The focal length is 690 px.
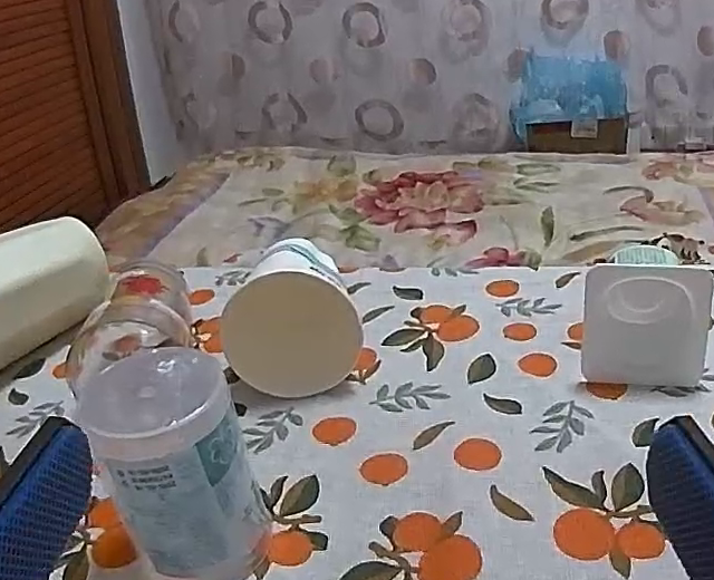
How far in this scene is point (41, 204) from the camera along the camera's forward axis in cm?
124.4

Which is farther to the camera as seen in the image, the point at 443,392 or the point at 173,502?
the point at 443,392

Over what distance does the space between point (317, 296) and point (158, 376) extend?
0.112 meters

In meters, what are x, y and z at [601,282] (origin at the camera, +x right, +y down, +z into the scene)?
(0.116, -0.002, 0.314)

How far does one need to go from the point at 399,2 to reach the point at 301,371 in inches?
76.71

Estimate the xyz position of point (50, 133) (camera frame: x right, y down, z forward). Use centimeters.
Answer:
(-61.7, -30.5, 126.0)

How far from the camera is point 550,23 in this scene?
1967 millimetres

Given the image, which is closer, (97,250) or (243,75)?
(97,250)

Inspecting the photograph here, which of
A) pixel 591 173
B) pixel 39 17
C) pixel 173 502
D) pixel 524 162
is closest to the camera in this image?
pixel 173 502

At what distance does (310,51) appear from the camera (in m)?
2.179

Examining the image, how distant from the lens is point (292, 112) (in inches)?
90.17

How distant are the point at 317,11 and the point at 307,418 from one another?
2.023m

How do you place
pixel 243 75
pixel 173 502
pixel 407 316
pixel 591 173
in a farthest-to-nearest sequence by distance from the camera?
pixel 243 75
pixel 591 173
pixel 407 316
pixel 173 502

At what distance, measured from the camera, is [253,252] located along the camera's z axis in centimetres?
113.5

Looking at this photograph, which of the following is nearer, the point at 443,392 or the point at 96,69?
the point at 443,392

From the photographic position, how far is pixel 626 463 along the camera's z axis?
0.275 metres

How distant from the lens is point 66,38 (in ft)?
4.192

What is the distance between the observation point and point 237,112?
2.337 m

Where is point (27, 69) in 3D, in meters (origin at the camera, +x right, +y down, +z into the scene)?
(-0.643, -0.416, 1.176)

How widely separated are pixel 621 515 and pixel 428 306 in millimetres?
198

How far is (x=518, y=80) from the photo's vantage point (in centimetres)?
207.3

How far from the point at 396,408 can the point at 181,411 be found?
0.141 metres

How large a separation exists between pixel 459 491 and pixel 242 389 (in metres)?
0.139
